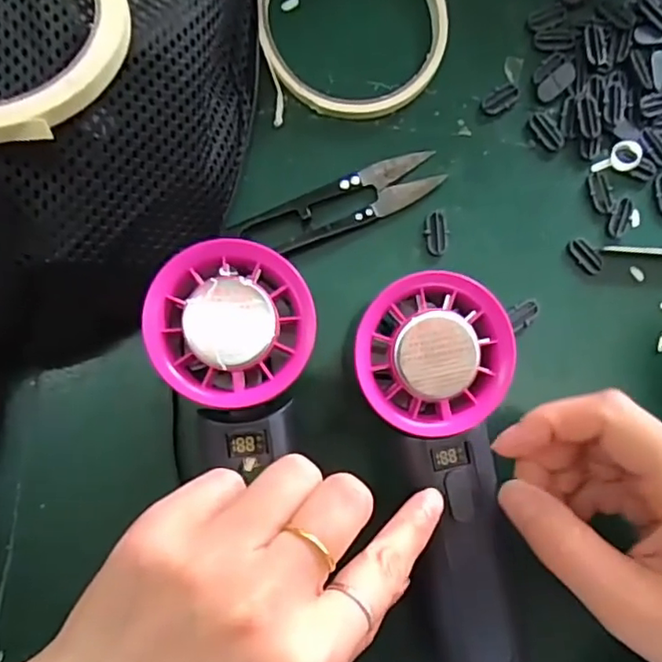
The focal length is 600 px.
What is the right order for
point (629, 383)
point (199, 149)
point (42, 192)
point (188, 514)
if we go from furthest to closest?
point (629, 383) → point (199, 149) → point (42, 192) → point (188, 514)

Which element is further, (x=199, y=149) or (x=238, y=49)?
(x=238, y=49)

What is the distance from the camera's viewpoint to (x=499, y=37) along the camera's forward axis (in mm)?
286

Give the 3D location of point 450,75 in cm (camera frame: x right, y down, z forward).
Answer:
(5.5, -11.5, 28.3)

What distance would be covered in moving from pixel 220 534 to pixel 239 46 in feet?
0.668

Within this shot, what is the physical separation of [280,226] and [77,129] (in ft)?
0.277

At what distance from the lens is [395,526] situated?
196 mm

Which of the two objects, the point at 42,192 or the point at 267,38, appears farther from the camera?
the point at 267,38

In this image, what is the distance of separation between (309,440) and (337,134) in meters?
0.136

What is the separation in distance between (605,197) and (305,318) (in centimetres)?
15.9

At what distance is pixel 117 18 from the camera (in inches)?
8.42

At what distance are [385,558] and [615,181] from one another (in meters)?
0.205

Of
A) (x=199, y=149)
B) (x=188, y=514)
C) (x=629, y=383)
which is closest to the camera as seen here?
(x=188, y=514)

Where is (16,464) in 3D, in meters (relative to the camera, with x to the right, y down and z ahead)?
(-0.129, 0.056, 0.253)

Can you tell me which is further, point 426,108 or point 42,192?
point 426,108

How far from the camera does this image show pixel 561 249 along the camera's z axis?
27.4 centimetres

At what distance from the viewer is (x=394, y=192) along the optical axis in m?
0.272

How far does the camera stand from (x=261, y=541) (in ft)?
0.542

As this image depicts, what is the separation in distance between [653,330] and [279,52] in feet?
0.689

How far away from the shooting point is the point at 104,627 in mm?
164

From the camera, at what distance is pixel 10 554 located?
0.246m

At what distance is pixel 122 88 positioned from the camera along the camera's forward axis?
22.2 centimetres

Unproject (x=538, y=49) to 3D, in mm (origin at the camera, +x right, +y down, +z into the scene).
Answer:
(97, -129, 286)
